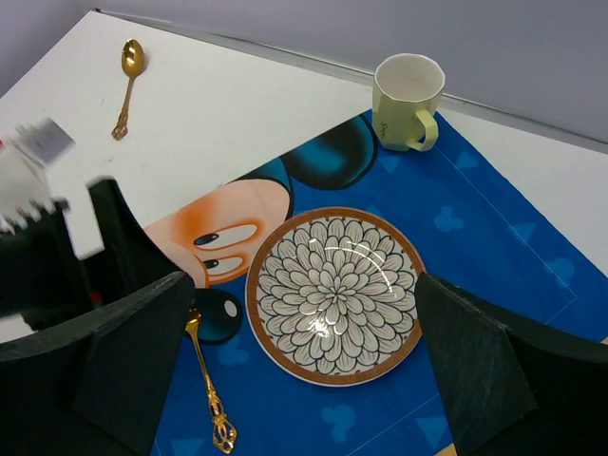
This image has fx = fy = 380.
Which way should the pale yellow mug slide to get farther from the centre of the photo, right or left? right
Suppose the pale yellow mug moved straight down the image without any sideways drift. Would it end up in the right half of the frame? yes
